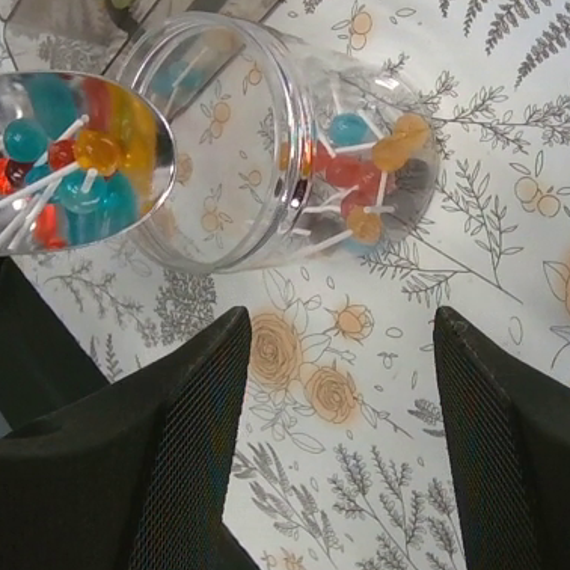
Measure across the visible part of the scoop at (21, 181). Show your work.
True size: about 5.9 cm
Edges: (7, 74), (31, 253)
Size in the image = sqrt((31 - 7)^2 + (253 - 74)^2) = 181 px
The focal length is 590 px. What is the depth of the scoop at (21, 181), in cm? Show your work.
Depth = focal length * true size / size in the image = 590 * 5.9 / 181 = 19.2 cm
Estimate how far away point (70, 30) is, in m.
0.35
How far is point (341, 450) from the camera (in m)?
0.28
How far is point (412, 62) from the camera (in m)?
0.25
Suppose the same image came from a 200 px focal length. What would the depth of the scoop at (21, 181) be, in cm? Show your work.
Depth = focal length * true size / size in the image = 200 * 5.9 / 181 = 6.5 cm
